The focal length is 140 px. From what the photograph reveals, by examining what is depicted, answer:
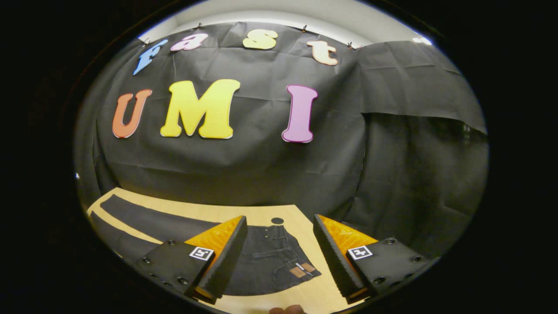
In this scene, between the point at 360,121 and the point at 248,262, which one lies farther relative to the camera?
the point at 360,121

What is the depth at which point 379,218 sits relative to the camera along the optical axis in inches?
26.19

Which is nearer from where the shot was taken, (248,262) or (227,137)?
(248,262)

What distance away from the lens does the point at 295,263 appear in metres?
0.273

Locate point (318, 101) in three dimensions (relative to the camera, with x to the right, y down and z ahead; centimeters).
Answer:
(19.5, -33.7, 63.6)

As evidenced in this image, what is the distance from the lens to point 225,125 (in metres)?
0.532

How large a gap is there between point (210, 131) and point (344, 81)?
82.5cm

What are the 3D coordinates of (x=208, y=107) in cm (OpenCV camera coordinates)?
(-30.0, -25.2, 49.5)

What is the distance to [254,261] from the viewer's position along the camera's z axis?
0.286m

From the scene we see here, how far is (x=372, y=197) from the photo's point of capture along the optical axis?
727 mm

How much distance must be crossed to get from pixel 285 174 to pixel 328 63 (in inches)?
33.10

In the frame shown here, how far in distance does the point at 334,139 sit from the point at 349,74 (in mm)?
550

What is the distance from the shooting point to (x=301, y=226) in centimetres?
55.1

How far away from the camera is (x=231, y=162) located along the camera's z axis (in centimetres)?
55.9

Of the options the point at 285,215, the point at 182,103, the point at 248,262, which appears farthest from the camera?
the point at 285,215

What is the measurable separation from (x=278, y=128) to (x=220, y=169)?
0.321 metres

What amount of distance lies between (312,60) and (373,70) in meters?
0.461

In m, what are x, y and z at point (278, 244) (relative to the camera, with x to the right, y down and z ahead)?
(-0.005, 0.306, 0.373)

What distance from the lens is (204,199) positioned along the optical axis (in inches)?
22.36

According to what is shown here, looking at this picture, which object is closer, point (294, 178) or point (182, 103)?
point (182, 103)

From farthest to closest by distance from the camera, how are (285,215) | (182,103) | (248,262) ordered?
1. (285,215)
2. (182,103)
3. (248,262)

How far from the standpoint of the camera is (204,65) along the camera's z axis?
1.463 ft

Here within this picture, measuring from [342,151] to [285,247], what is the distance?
64.0 centimetres
